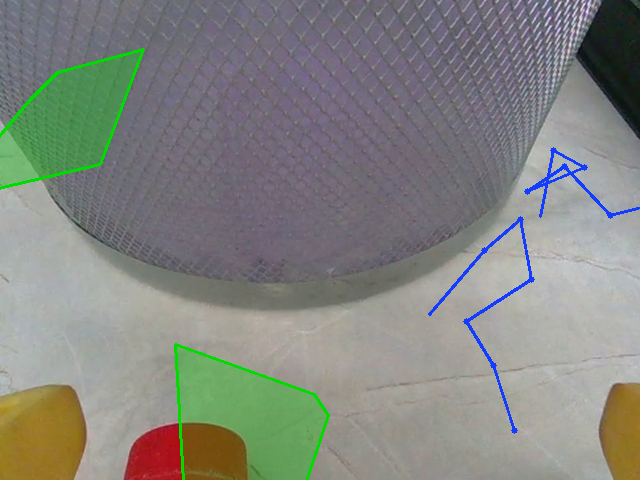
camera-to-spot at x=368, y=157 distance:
12 centimetres
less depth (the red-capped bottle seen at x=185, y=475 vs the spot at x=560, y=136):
the red-capped bottle seen at x=185, y=475
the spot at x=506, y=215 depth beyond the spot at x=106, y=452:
5 centimetres
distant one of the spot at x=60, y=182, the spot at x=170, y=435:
the spot at x=60, y=182
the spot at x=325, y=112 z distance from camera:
10 centimetres
